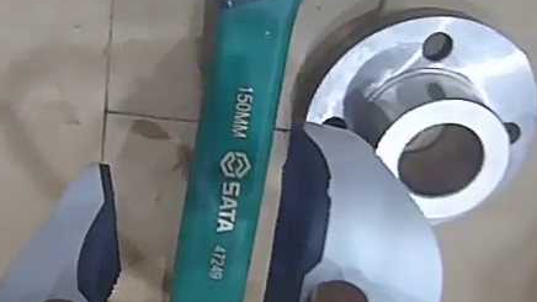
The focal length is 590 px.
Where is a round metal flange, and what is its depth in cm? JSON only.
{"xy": [442, 94], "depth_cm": 13.0}
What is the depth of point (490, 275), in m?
0.173
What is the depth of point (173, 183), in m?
0.160
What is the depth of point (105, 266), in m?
0.107
